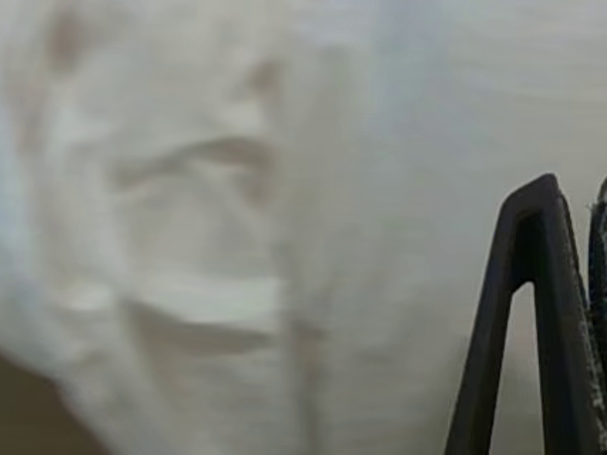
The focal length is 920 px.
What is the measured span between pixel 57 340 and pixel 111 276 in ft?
0.127

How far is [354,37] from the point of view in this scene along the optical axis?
0.498m

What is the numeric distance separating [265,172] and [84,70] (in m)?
0.103

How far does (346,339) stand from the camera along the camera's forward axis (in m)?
0.484

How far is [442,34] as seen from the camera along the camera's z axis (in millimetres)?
440

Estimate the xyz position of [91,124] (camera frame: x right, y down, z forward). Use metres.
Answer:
(-0.103, -0.052, 0.505)

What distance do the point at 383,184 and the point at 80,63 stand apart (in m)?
0.171

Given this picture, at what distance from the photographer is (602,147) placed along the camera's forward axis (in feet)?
1.320

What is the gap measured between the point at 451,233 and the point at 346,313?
0.261 feet

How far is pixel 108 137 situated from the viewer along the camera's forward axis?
503 millimetres

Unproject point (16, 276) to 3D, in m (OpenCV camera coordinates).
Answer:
(-0.125, 0.023, 0.457)

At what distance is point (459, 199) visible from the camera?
43.1 centimetres

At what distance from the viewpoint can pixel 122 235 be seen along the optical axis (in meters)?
0.492

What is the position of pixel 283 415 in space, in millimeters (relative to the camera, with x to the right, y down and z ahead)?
(-9, 102, 512)

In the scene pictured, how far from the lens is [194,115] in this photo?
501 mm

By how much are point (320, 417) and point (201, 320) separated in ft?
0.275

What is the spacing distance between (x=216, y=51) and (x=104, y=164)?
0.267ft

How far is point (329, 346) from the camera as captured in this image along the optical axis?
19.58 inches
